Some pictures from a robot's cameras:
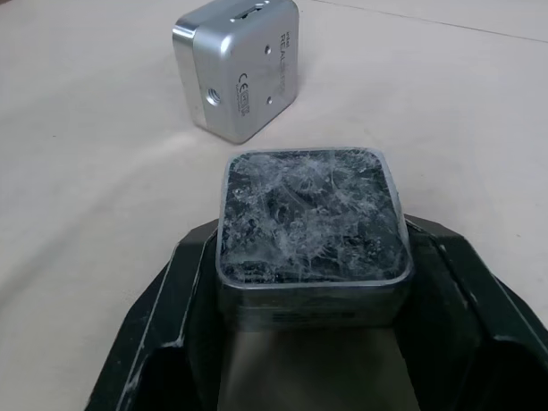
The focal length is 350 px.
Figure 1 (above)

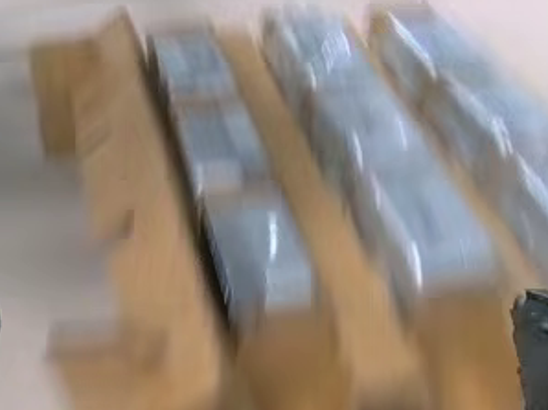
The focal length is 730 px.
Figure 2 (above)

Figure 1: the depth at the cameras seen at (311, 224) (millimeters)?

About 76 millimeters.

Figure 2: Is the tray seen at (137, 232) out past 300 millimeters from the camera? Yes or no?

No

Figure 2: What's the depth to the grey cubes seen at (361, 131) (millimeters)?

235 millimeters from the camera.

